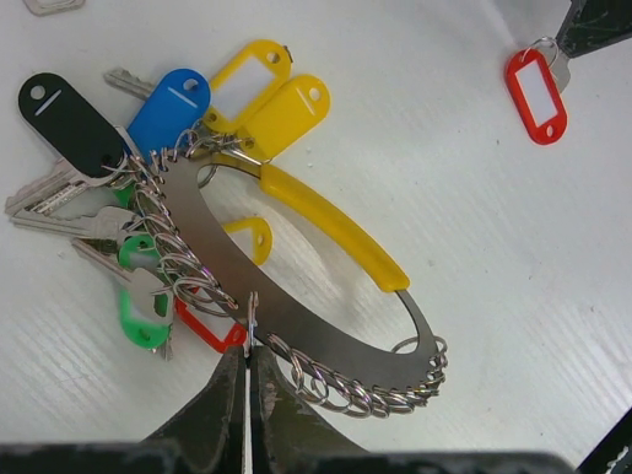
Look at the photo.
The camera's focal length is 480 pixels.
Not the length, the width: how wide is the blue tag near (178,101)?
1.9cm
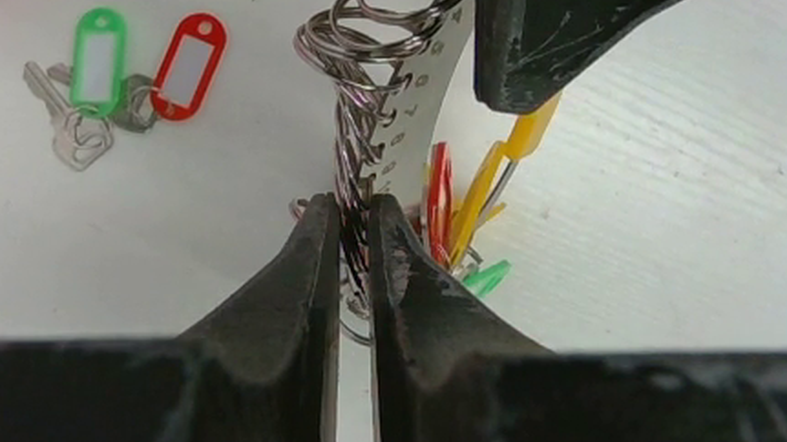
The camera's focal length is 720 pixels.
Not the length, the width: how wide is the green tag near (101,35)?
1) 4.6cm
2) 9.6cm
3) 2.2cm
3) 2.2cm
